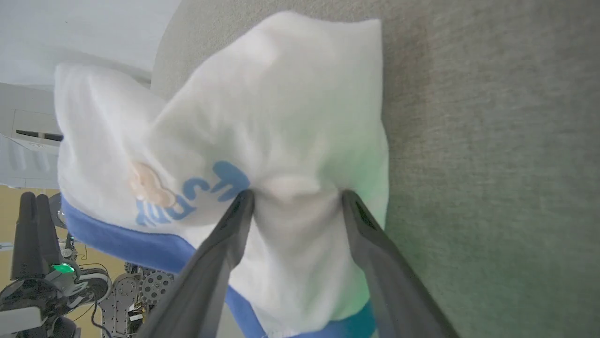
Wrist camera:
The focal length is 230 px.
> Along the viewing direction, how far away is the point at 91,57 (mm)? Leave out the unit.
763
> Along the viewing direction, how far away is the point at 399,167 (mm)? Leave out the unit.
102
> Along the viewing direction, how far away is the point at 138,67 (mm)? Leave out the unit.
854
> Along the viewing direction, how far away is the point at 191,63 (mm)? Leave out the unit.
328
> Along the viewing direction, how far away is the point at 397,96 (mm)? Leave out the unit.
101
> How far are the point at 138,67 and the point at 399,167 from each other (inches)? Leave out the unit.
42.1
